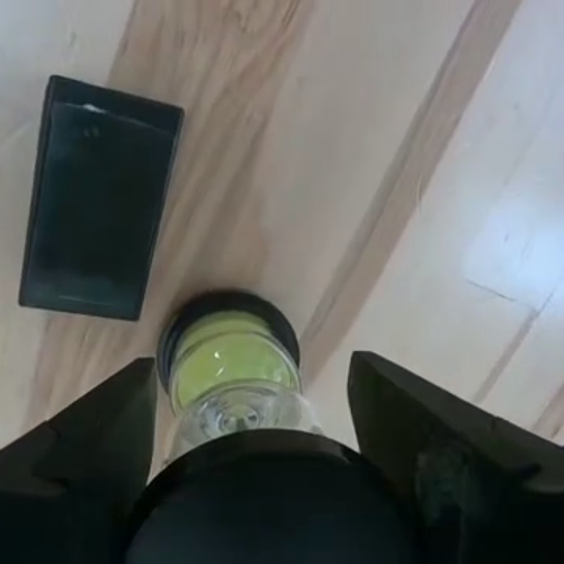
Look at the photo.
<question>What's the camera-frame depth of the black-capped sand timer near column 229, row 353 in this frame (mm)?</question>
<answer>135 millimeters.</answer>
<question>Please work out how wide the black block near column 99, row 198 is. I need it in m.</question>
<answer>0.034 meters.</answer>
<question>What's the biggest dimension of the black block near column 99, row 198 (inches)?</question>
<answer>2.4 inches.</answer>
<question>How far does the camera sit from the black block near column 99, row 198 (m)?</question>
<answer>0.134 meters.</answer>
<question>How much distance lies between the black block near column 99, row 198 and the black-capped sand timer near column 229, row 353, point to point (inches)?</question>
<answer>2.1 inches.</answer>
